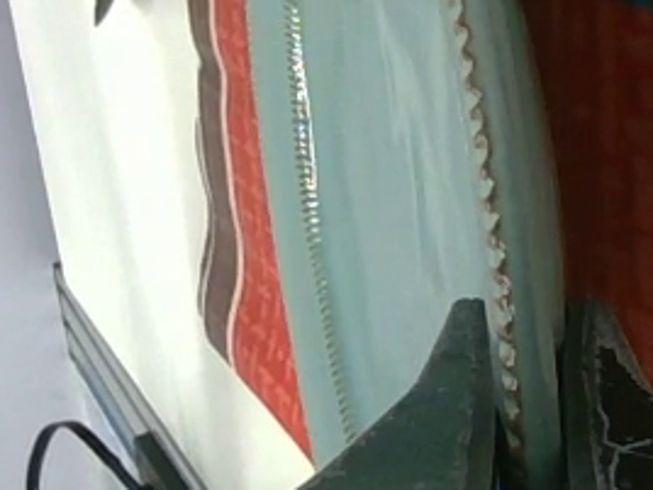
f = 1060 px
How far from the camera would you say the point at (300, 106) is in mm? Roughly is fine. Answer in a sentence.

It's roughly 266 millimetres from the lens.

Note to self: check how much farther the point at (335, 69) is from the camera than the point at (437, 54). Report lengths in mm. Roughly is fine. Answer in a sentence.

Depth difference is 49 millimetres.

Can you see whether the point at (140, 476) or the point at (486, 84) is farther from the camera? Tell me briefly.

The point at (140, 476).

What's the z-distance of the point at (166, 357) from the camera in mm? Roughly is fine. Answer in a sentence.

Its depth is about 554 millimetres.

